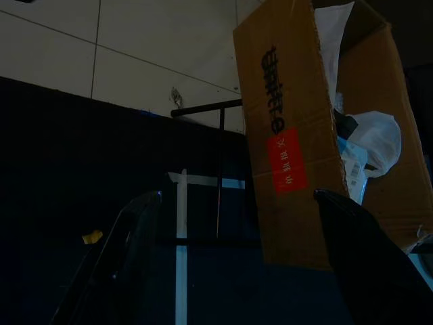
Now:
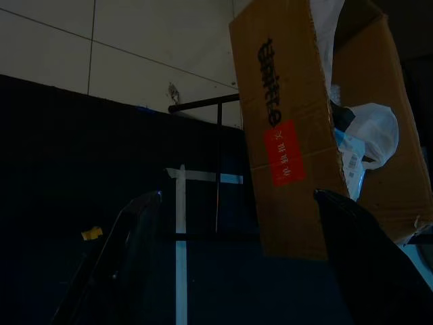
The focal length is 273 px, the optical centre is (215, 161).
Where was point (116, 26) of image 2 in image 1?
[120, 31]
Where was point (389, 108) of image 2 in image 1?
[392, 117]
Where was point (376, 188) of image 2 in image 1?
[378, 196]
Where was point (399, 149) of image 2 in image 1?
[402, 157]
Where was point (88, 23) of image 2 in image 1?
[92, 27]
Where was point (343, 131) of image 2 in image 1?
[345, 138]
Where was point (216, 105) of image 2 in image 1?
[218, 110]
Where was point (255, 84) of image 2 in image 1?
[258, 91]
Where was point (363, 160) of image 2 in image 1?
[366, 168]
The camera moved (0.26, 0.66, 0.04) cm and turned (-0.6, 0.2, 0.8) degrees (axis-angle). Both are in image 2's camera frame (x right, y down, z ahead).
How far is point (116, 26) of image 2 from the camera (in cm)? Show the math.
Same point in image 1: (120, 31)
Lens distortion: small
Without the rotation = (120, 31) rotated by (0.6, -0.2, -0.8) degrees = (117, 29)
Parallax in y = 29 - 26 = 3 px, too small to triangulate
Depth by eye: about 87.5 cm
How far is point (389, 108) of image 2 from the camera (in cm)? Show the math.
Same point in image 1: (392, 117)
Lens distortion: small
Without the rotation = (392, 117) rotated by (0.6, -0.2, -0.8) degrees = (390, 112)
Parallax in y = 112 - 108 = 4 px, too small to triangulate
Depth by eye: about 55.5 cm
